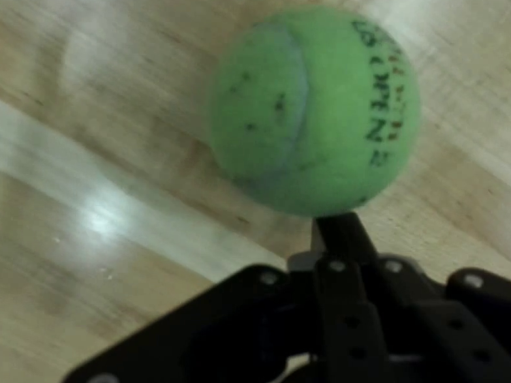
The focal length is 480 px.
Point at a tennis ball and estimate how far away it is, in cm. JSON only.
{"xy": [316, 112], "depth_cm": 12.3}
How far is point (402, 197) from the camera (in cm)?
20.2
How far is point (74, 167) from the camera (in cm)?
19.2
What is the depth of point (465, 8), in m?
0.175
